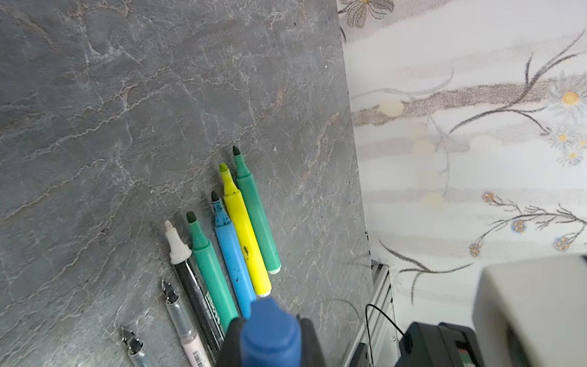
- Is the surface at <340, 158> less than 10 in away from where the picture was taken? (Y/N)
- N.
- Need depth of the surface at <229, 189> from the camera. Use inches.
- 10.4 in.
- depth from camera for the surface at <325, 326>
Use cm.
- 44.9 cm.
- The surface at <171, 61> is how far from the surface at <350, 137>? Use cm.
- 39.6 cm.
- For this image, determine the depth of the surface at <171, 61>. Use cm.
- 22.3 cm.
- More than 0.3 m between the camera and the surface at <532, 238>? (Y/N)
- Y.
